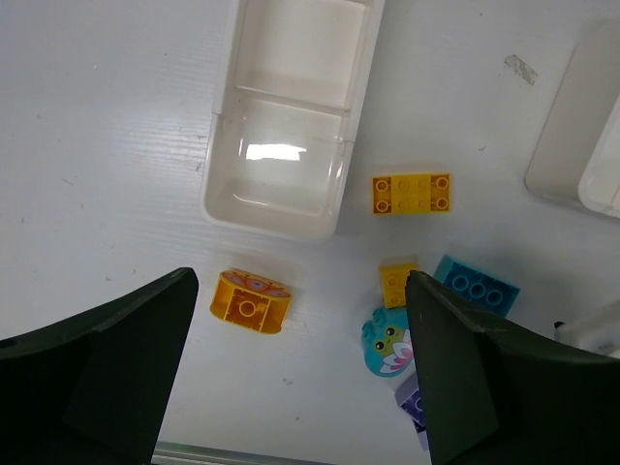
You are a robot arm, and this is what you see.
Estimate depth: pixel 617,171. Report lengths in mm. About 313 millimetres from the camera.
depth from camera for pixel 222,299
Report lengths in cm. I'd say 30.8 centimetres.
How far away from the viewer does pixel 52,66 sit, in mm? The depth is 308 millimetres.
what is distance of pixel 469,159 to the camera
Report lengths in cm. Roughly 31.4 centimetres.
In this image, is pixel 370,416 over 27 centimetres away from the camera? yes
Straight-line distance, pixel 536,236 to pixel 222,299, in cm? It comes to 27.1 centimetres.
